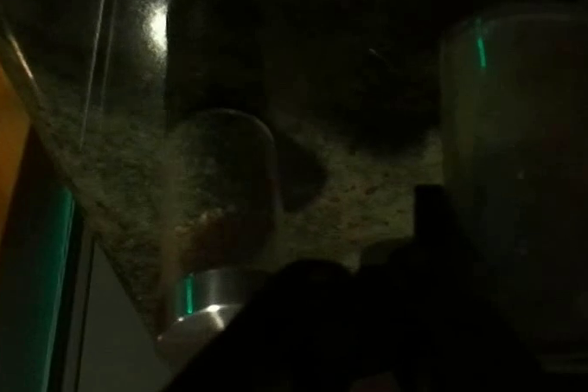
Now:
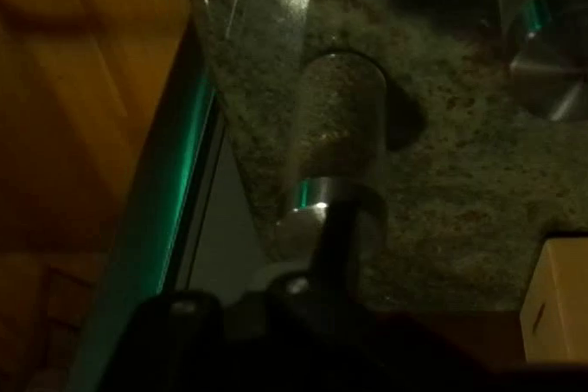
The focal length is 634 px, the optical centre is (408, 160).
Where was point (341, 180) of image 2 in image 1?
[233, 270]
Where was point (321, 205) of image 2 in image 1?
[212, 308]
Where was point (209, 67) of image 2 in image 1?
[48, 150]
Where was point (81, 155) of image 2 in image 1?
out of view
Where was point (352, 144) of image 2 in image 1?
[242, 220]
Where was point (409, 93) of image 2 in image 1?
[302, 143]
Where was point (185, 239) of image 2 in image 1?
[67, 343]
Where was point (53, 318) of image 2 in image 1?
out of view
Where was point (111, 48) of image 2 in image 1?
out of view
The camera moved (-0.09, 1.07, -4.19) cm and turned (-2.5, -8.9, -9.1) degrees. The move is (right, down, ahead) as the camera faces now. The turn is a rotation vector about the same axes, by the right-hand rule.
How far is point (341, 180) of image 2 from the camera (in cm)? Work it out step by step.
Same point in image 1: (233, 270)
Lens distortion: small
Without the rotation = (233, 270) rotated by (2.5, 8.9, 9.1) degrees = (323, 218)
Disparity in y = 218 - 180 = 38 px
Pixels from centre = 218 - 160 = 58 px
Depth = (focal length × move down - pixels from centre × move ahead) / disparity = (634 × 1.07 - 58 × (-4.19)) / 38 = (678.38 - (-243.02)) / 38 = 921.4 / 38 = 24.2 cm
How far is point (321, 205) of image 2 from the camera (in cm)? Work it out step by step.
Same point in image 1: (212, 308)
Lens distortion: small
Without the rotation = (212, 308) rotated by (2.5, 8.9, 9.1) degrees = (299, 251)
Disparity in y = 251 - 205 = 46 px
Pixels from centre = 251 - 160 = 91 px
Depth = (focal length × move down - pixels from centre × move ahead) / disparity = (634 × 1.07 - 91 × (-4.19)) / 46 = (678.38 - (-381.29)) / 46 = 1059.67 / 46 = 23.0 cm
